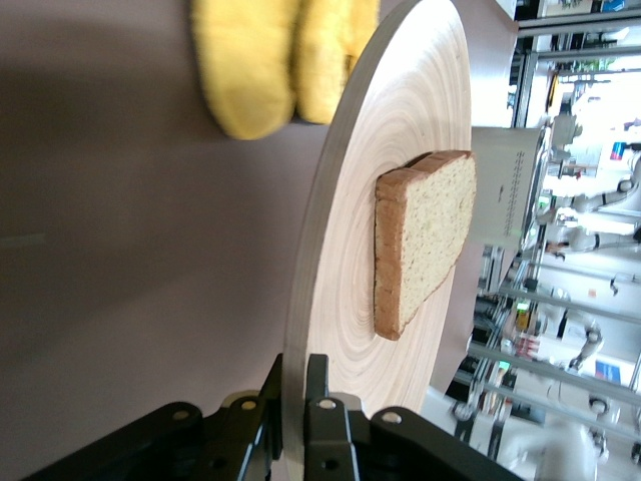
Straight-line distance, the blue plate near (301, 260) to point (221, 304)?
blue plate not found
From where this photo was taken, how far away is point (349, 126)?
roughly 13.0 cm
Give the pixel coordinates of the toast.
(426, 241)
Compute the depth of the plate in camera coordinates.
roughly 23.6 cm
